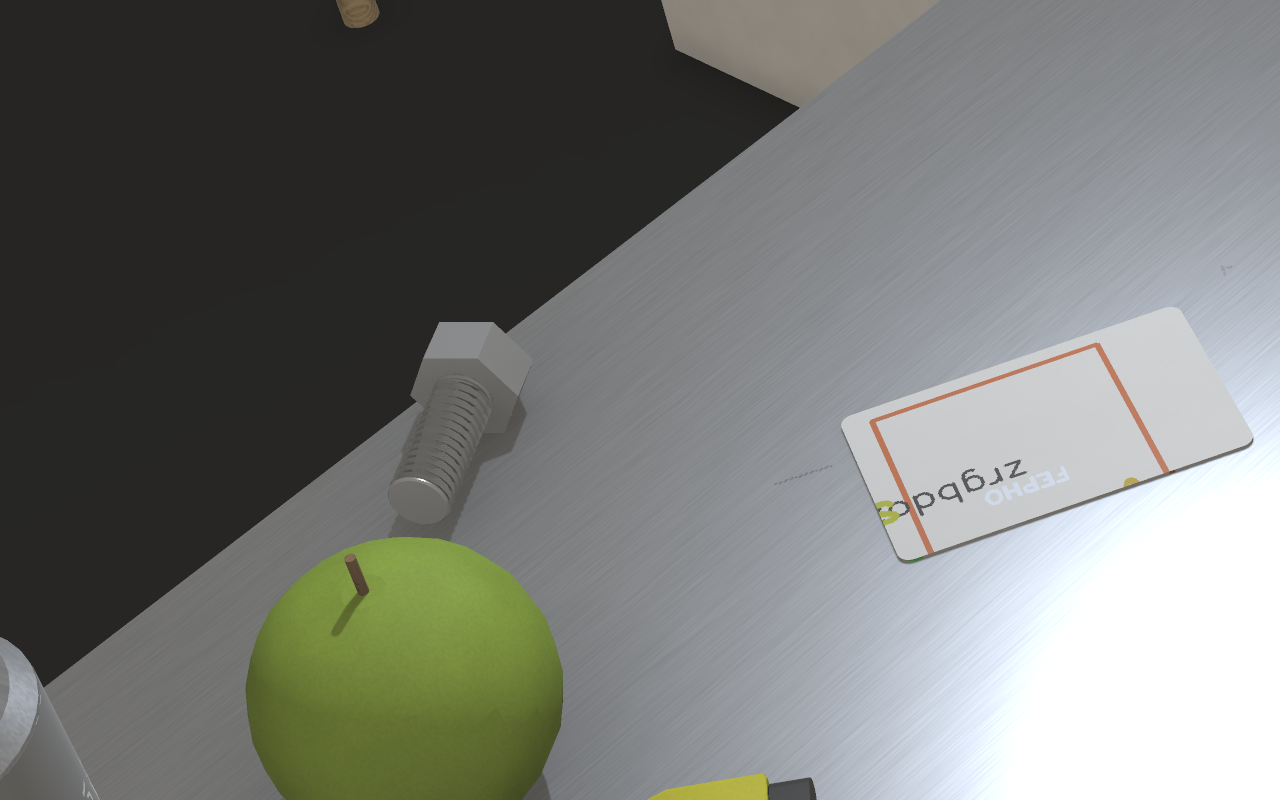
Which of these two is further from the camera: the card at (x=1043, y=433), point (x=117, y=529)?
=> point (x=117, y=529)
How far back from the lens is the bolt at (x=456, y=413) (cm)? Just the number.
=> 85.2
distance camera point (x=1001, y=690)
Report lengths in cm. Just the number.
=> 76.9
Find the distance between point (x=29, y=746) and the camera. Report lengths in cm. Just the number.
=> 63.9
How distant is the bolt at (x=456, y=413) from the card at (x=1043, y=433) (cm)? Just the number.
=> 14.1
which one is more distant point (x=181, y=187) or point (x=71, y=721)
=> point (x=181, y=187)
